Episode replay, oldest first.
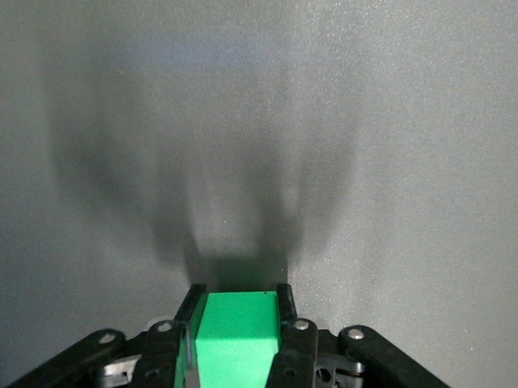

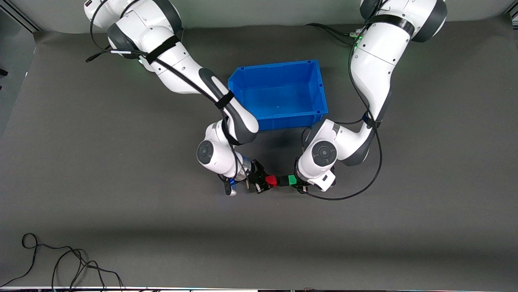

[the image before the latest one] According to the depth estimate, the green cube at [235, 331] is 5 in from the camera.
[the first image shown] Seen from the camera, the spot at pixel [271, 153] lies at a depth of 6 in.
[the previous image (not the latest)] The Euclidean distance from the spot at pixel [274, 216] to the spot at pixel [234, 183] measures 1 in.
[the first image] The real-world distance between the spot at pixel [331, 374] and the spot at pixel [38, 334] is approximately 7 in.
